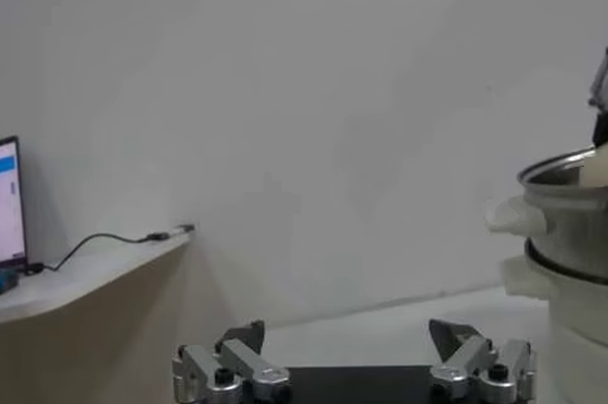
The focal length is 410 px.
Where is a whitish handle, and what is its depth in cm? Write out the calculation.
Location: (514, 217)
Edge pixels: (485, 216), (544, 216)
Span in pixels = 544 - 485 = 59 px
Physical span ≈ 5.1 cm
Depth = focal length * physical span / span in pixels = 410 * 5.1 / 59 = 35.4 cm
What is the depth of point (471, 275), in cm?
70.5
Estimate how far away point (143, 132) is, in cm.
72.5
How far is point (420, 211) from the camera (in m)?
0.693
